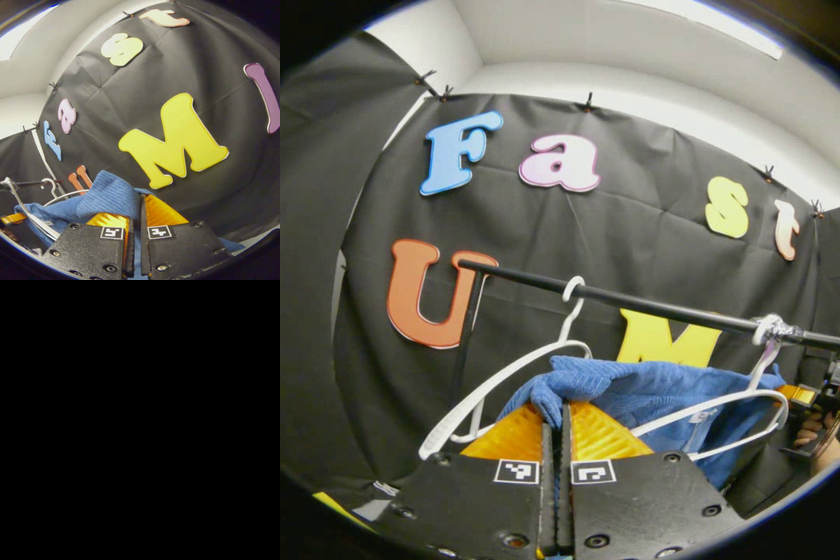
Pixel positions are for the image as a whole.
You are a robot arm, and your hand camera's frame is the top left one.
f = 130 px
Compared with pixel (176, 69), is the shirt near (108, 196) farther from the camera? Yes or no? no
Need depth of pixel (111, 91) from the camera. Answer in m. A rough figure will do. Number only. 0.51
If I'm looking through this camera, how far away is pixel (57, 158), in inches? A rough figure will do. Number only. 31
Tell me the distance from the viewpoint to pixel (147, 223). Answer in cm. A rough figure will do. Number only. 8
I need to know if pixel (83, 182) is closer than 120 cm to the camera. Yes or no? yes
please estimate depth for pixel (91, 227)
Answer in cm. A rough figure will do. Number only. 6
